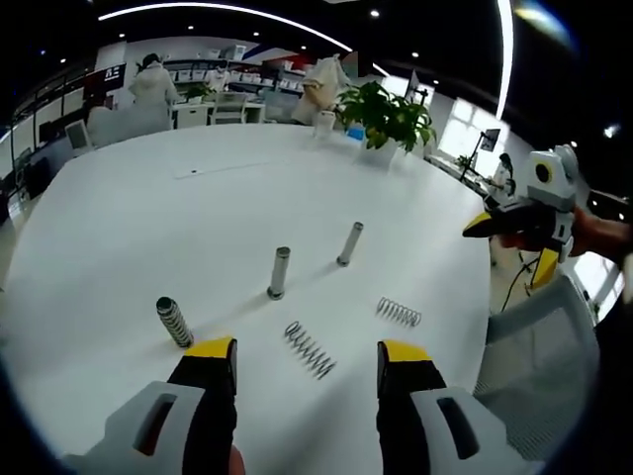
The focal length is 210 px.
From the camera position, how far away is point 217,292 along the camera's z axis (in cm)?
18.7

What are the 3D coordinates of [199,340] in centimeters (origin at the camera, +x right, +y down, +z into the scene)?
(-9.4, 7.9, 14.5)

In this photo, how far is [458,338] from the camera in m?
0.201

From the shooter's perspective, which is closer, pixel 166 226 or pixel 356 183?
pixel 166 226

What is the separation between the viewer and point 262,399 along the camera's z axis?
0.405 feet

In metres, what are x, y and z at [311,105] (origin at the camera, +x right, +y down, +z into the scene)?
(-0.003, -1.065, 1.311)

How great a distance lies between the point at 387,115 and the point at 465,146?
5308 mm

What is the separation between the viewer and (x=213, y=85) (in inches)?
111.92

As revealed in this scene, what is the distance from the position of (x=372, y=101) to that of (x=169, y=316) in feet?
2.599

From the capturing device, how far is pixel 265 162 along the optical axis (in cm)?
48.8

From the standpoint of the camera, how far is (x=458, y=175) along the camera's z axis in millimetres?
2616

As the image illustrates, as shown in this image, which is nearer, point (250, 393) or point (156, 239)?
point (250, 393)

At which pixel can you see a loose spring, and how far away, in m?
[309,349], 0.166 m

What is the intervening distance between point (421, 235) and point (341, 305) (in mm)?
274

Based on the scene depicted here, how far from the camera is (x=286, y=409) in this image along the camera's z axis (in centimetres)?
12.1

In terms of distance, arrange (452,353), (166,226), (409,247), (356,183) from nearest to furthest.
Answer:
1. (452,353)
2. (166,226)
3. (409,247)
4. (356,183)

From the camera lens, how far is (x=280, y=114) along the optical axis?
6.990 feet

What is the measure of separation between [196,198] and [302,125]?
1433 millimetres
